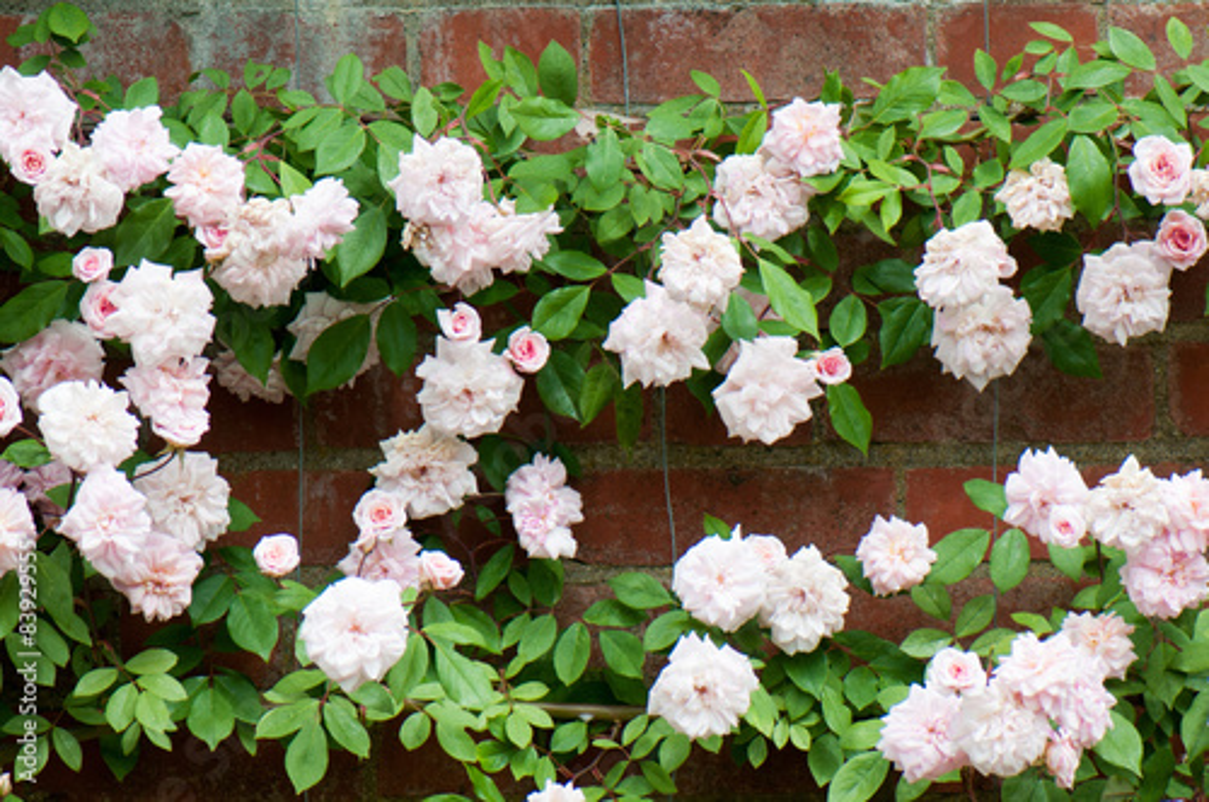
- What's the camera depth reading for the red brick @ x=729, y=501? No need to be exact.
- ~127 cm
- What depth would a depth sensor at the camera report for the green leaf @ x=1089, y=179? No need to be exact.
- ~119 cm
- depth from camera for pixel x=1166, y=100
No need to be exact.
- ~121 cm
